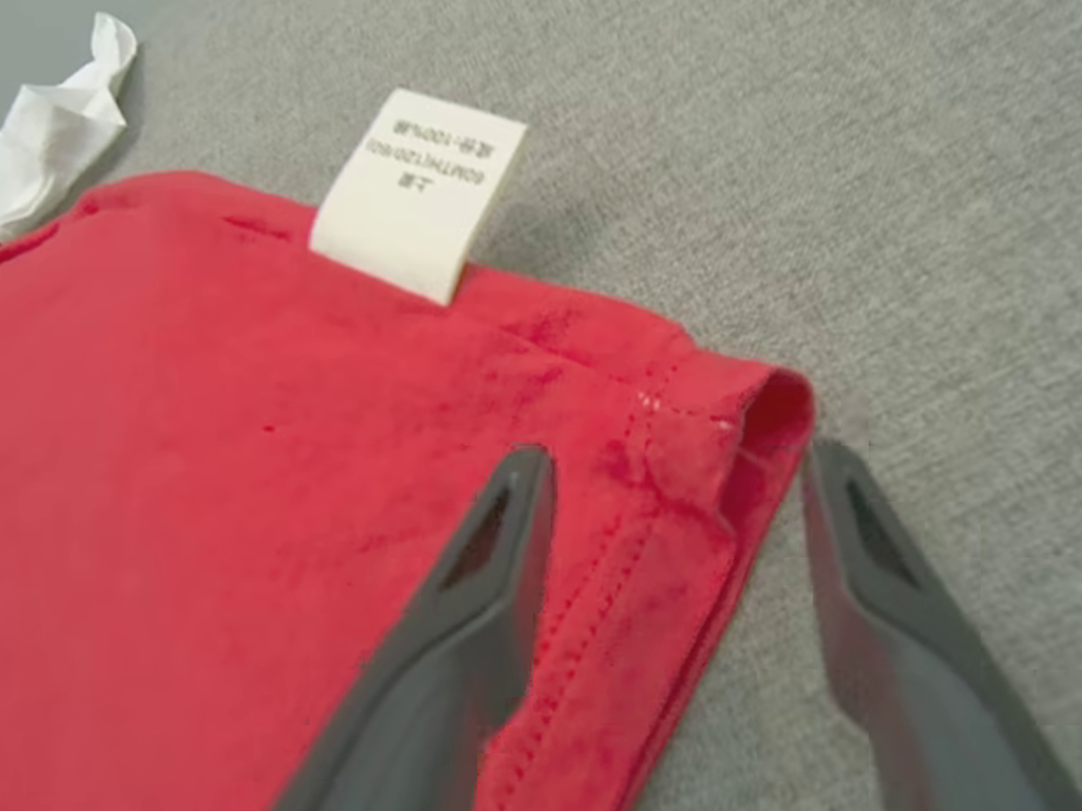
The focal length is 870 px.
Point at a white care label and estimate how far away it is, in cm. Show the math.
Location: (423, 173)
Edges: (375, 275), (452, 104)
Size in the image = √((452 - 375)² + (275 - 104)²) = 188 px
True size ≈ 3.1 cm
Distance = focal length × true size / size in the image = 870 × 3.1 / 188 = 14.3 cm
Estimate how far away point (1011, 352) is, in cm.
11.3
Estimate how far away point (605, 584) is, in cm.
12.0
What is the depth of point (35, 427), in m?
0.174
